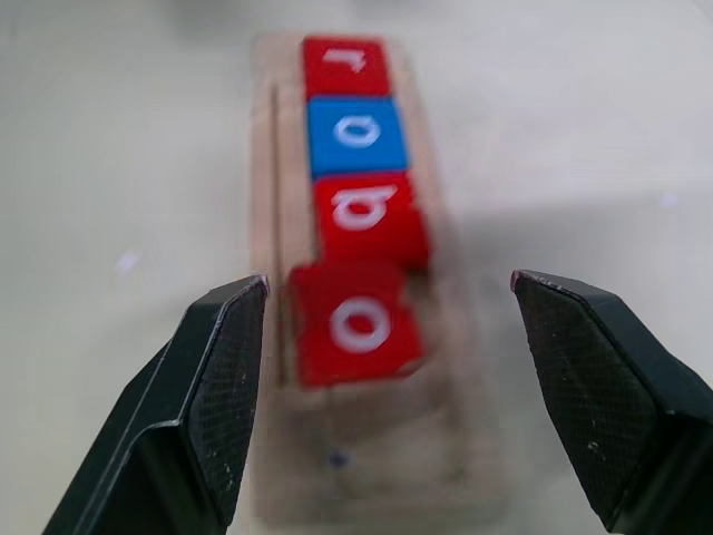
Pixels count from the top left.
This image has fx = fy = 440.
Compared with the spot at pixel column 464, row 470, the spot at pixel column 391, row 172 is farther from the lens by 3.2 centimeters.
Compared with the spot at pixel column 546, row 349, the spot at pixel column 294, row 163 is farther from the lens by 5.9 centimeters.
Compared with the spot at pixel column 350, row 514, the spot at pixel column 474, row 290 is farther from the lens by 3.3 centimeters.
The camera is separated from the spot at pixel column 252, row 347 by 8.9 centimeters.
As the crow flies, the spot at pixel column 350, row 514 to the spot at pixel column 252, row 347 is 4.6 centimeters.
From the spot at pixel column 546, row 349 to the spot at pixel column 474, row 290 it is 4.5 centimeters.
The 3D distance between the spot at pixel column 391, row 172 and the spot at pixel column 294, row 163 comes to 3.3 centimeters.
